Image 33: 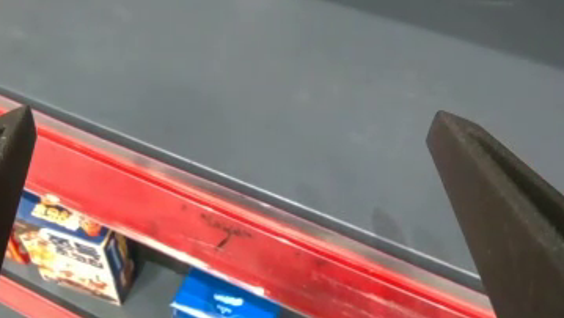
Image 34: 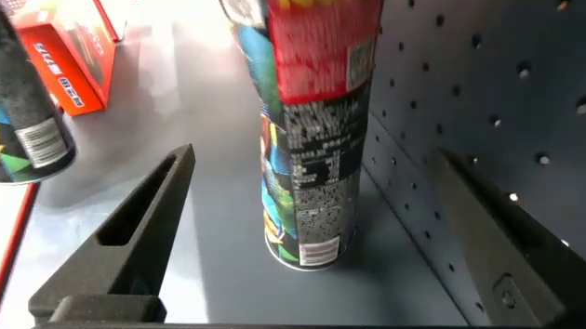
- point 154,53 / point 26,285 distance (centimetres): 32.3
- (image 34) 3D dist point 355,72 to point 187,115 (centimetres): 26.8
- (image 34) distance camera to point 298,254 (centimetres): 19.3
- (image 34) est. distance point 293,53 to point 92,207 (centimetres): 24.9
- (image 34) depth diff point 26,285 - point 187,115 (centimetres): -12.1
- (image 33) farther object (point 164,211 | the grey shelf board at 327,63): grey shelf board at 327,63
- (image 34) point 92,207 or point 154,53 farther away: point 154,53
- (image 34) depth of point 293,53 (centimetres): 10.6
